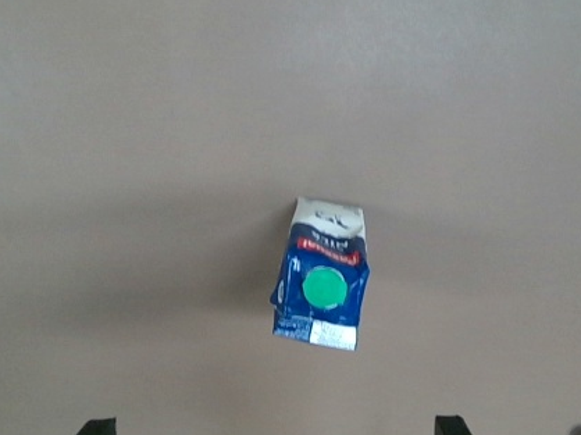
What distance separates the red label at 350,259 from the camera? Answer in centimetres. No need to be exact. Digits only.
48
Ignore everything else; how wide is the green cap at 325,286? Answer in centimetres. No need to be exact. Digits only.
3
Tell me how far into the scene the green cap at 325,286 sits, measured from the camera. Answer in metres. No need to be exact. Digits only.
0.43
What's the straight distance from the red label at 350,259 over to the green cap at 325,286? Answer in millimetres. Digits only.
53
